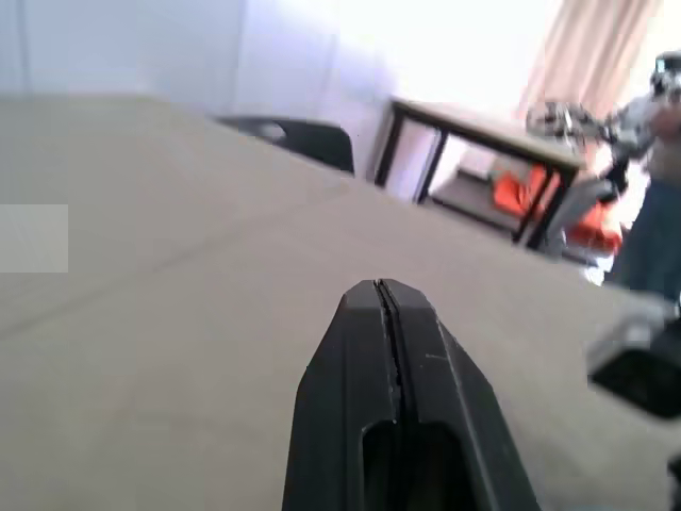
distance from the point at (400,312) to the point at (71,314) (inches):
8
d(the point at (282,248), the point at (413,298)) (inches):
10
viewer distance to the point at (399,348) (inches):
3
the point at (363,326) camera depth (inches):
3
depth at the point at (282,248) (inches):
13
farther-by the point at (71,314) vs the point at (402,363) (inches):
6
